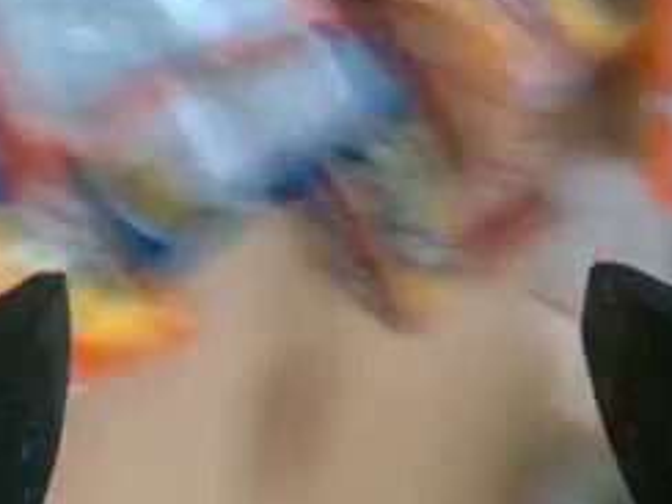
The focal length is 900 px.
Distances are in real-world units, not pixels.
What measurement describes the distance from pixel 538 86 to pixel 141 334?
0.176 metres

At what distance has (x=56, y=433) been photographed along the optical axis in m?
0.098

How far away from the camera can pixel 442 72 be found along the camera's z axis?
33.9 centimetres

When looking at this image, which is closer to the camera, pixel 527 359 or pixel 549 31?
pixel 549 31

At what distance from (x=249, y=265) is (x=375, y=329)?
0.072 m

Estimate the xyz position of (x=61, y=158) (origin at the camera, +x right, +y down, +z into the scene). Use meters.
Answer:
(-0.083, -0.028, 0.260)

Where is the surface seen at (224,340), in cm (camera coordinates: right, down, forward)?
(-4.5, 3.5, 35.6)

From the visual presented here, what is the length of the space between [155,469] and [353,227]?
0.411ft

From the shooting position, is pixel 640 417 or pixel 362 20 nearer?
pixel 640 417

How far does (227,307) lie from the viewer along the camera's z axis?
1.162ft

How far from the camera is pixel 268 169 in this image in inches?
11.88

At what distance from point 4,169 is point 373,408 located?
21.8 centimetres

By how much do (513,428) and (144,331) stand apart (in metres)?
0.225

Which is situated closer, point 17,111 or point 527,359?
point 17,111

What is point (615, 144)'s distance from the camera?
0.442 m

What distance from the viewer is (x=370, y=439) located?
409mm

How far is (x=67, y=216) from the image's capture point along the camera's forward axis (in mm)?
273

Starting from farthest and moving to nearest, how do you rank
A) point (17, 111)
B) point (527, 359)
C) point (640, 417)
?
1. point (527, 359)
2. point (17, 111)
3. point (640, 417)

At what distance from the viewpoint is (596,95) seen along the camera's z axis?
17.48 inches

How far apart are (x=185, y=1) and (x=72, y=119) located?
0.052m

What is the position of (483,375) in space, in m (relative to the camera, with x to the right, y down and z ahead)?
(0.068, 0.058, 0.440)

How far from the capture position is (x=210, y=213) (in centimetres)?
30.4

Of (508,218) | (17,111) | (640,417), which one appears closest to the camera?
(640,417)
